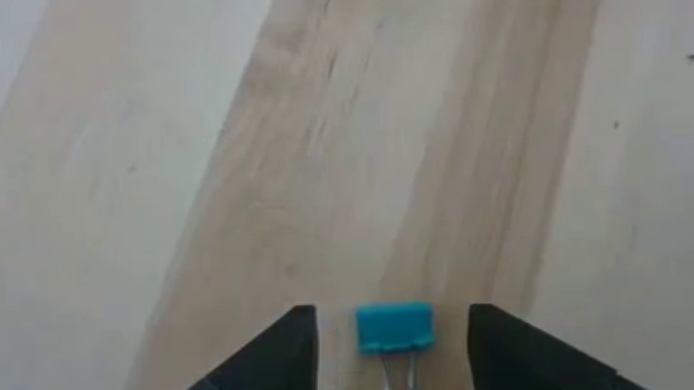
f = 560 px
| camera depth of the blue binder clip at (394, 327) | 4.5 inches. |
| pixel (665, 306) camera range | 4.9 inches. |
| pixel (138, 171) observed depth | 4.7 inches. |
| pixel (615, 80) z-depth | 5.3 inches. |
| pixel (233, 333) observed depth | 4.5 inches. |
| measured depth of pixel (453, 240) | 4.8 inches. |
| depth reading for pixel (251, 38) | 5.0 inches. |
